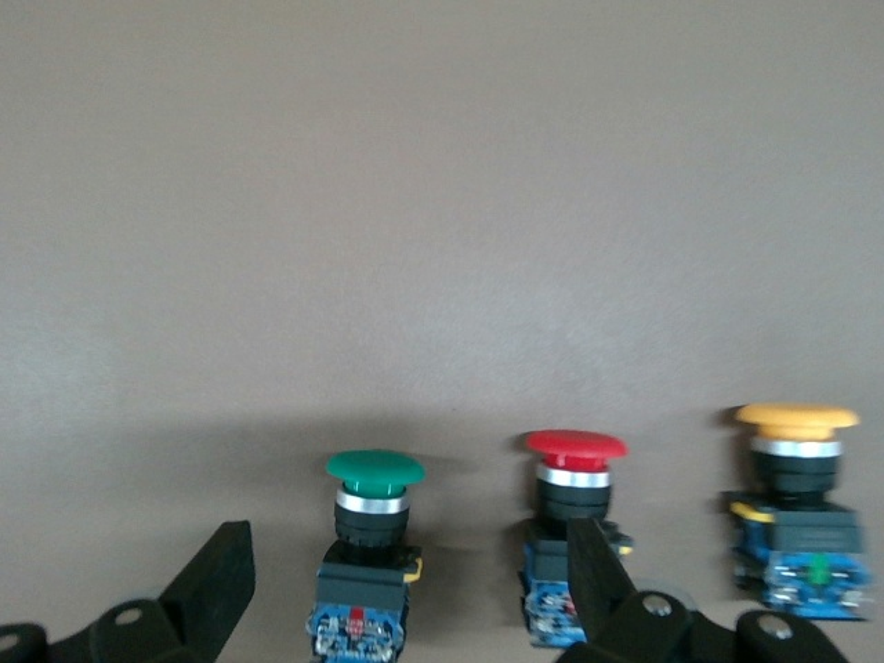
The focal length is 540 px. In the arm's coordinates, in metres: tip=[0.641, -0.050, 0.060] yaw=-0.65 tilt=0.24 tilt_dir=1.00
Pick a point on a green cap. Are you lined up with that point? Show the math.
Green cap: pixel (373, 473)
Where the gripper would land: (421, 493)
Gap right in the image ≈ -0.016 m
Gap up in the image ≈ 0.013 m
Image right, in the arm's axes = (cos(yaw), sin(yaw)) = (cos(-0.65), sin(-0.65)) = (0.796, -0.605)
Image up, in the arm's axes = (-sin(yaw), cos(yaw)) = (0.605, 0.796)
Move = gap right · image right + gap up · image up = -0.016 · (0.796, -0.605) + 0.013 · (0.605, 0.796) = (-0.005, 0.020) m
New position = tip + move = (0.641, -0.050) + (-0.005, 0.020) = (0.636, -0.030) m
Length of the move = √((-0.005)² + 0.020²) = 0.021 m
Lined up (within 0.02 m)? 0.021 ≥ 0.02, so no
